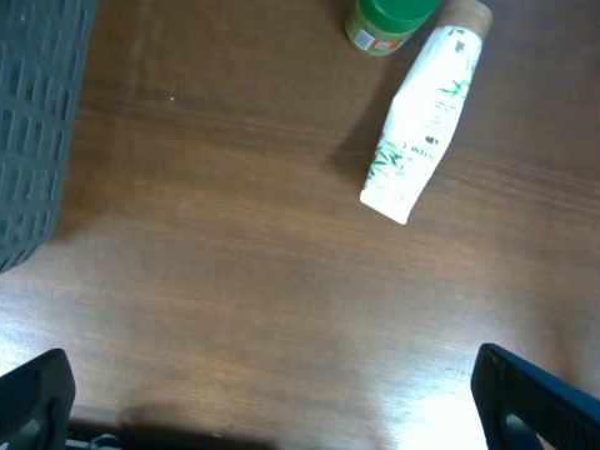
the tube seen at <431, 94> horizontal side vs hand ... right
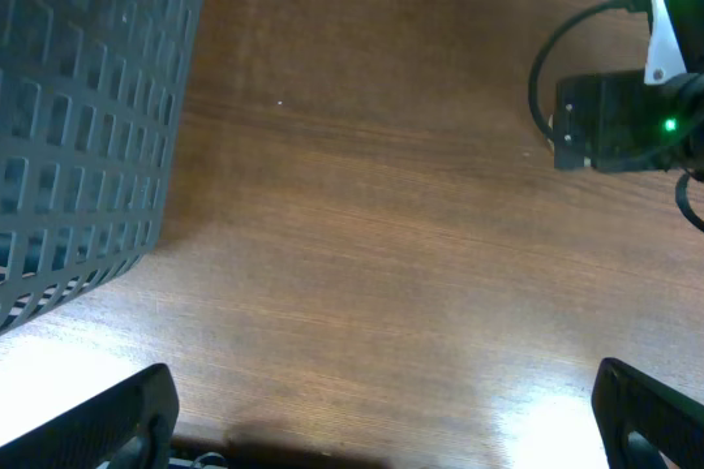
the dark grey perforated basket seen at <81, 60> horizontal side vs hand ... left
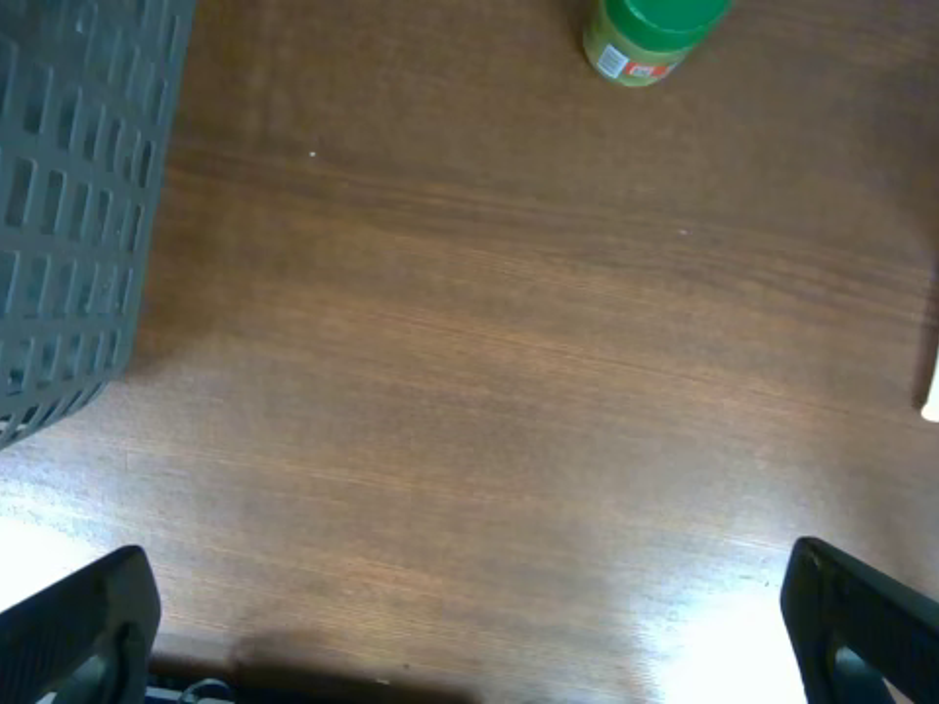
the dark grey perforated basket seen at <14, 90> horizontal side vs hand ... left
